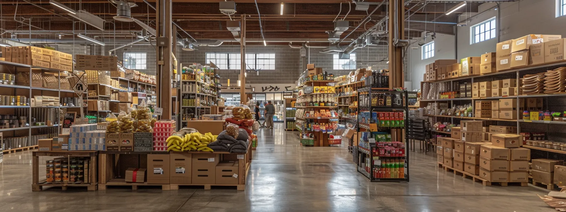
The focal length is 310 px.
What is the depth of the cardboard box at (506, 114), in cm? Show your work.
Edges: (498, 114), (517, 114)
Physical size ≈ 35.2 cm
Size in the image = 517 - 498 = 19 px
Distance = focal length × physical size / size in the image = 310 × 35.2 / 19 = 574.3 cm
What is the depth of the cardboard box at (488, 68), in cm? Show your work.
Edges: (480, 69), (495, 66)
Physical size ≈ 34.8 cm
Size in the image = √((495 - 480)² + (69 - 66)²) = 15 px
Distance = focal length × physical size / size in the image = 310 × 34.8 / 15 = 719.2 cm
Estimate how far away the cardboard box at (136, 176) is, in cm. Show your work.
Edges: (124, 175), (145, 175)
Physical size ≈ 32.3 cm
Size in the image = 145 - 124 = 21 px
Distance = focal length × physical size / size in the image = 310 × 32.3 / 21 = 476.8 cm
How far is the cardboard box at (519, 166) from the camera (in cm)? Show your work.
Edges: (509, 165), (529, 166)
Physical size ≈ 32.6 cm
Size in the image = √((529 - 509)² + (166 - 165)²) = 20 px
Distance = focal length × physical size / size in the image = 310 × 32.6 / 20 = 505.3 cm
